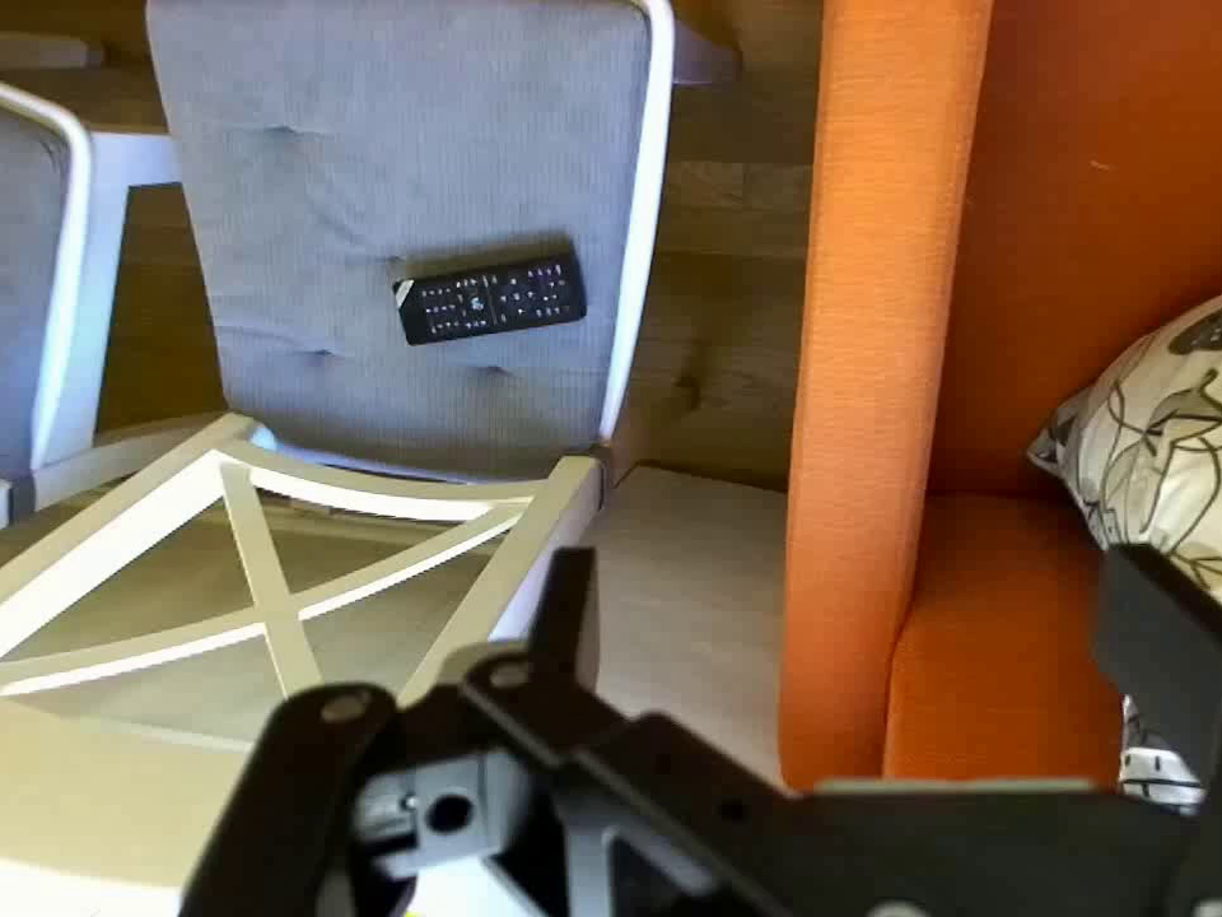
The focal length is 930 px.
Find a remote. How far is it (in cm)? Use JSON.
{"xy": [489, 299], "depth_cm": 75.4}
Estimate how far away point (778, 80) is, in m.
1.103
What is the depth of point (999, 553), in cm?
68.7
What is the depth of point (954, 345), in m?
0.731
